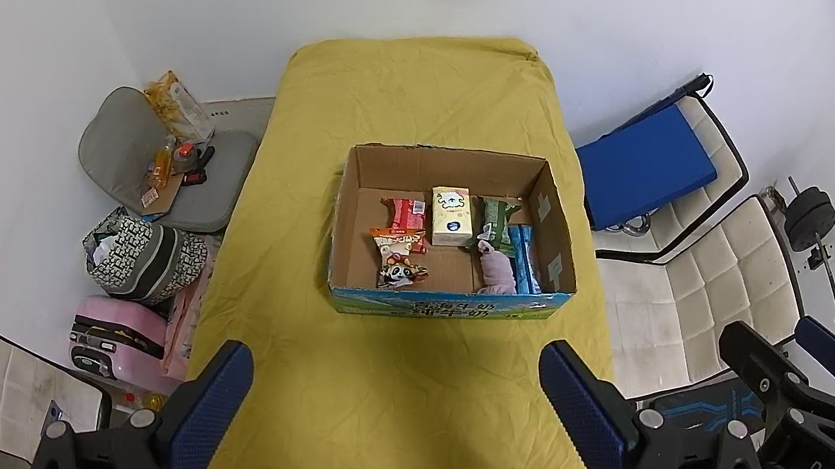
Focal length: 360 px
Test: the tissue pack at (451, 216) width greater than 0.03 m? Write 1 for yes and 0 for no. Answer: 1
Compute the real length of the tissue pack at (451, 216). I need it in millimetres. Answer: About 96 mm.
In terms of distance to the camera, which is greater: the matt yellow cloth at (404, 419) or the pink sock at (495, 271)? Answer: That would be the pink sock.
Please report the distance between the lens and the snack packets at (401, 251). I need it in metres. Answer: 0.488 m.
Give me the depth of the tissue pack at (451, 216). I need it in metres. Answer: Around 0.539 m.
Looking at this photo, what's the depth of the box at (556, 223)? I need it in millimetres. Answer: 490 mm or so.
